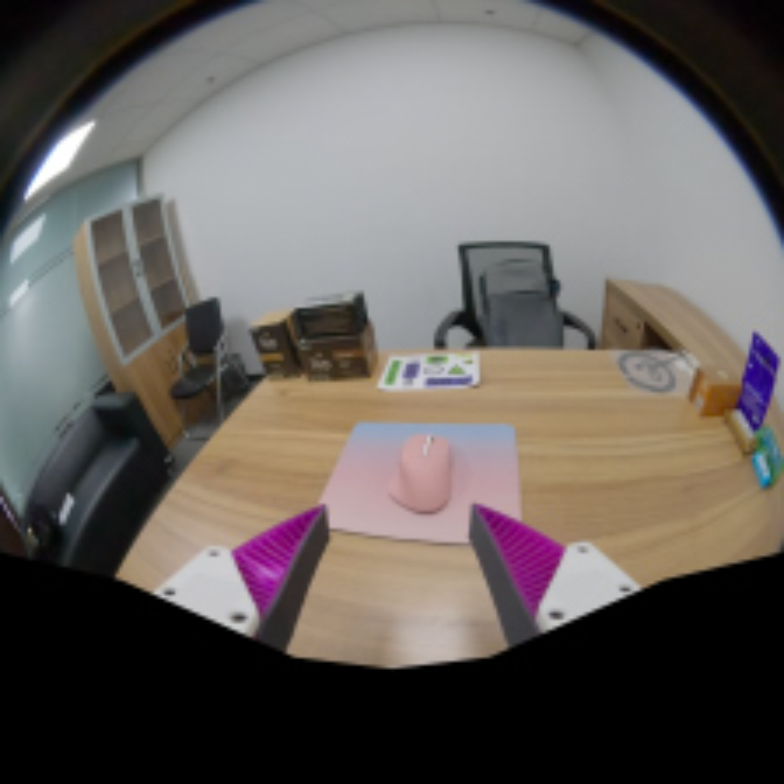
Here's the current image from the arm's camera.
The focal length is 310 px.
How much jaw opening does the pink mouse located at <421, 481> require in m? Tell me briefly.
The width of the pink mouse located at <421, 481> is 0.066 meters.
